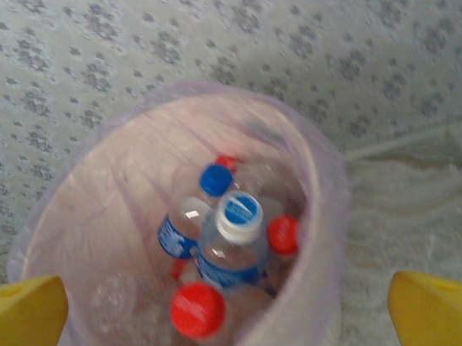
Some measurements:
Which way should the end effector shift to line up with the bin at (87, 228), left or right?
Left.
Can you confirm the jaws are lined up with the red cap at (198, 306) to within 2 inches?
No.
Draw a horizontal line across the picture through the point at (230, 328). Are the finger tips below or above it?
Above.
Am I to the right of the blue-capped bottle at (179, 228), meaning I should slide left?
Yes.
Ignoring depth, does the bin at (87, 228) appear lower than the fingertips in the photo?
No.
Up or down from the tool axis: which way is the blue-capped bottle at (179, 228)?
Down.
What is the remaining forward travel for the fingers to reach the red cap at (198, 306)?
2.5 inches.
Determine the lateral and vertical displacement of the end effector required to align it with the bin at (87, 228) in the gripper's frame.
Left 5.8 inches and down 5.5 inches.
